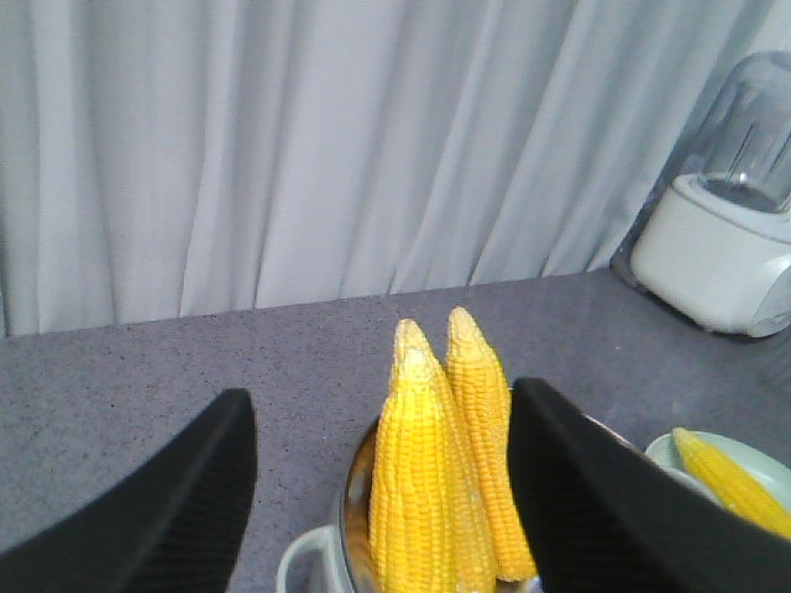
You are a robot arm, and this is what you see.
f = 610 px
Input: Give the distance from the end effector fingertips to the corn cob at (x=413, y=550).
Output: Distance is 25.6 cm.
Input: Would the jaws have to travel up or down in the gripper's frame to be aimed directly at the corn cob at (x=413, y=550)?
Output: Move the gripper down.
